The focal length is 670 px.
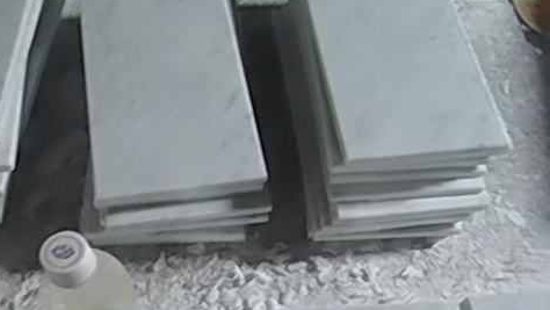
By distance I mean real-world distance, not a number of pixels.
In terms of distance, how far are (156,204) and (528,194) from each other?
0.404 metres

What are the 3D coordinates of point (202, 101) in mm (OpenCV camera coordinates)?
(-68, -49, 636)

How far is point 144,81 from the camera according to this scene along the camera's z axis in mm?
647

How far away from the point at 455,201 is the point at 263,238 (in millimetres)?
190

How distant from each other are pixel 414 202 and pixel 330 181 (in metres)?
0.084

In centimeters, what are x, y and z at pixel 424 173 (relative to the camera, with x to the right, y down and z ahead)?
(13.9, 1.8, 62.0)

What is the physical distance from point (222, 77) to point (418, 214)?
0.231 meters

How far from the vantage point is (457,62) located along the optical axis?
0.651 meters

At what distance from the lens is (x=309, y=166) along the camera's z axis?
67.6 cm

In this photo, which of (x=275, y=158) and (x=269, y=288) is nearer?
(x=269, y=288)

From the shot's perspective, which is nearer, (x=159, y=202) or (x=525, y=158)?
(x=159, y=202)

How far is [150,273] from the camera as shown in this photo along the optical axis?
62.2 cm

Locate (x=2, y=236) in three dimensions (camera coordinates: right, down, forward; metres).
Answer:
(-0.274, 0.083, 0.676)

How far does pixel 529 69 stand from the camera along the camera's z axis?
0.836m

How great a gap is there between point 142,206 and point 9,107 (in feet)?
0.558

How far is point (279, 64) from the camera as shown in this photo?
2.557 ft

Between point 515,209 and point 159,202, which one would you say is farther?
point 515,209

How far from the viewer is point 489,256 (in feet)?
2.227

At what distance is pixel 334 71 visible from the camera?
0.616 m

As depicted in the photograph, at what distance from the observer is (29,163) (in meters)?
0.709

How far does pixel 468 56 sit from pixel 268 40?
25.5 centimetres
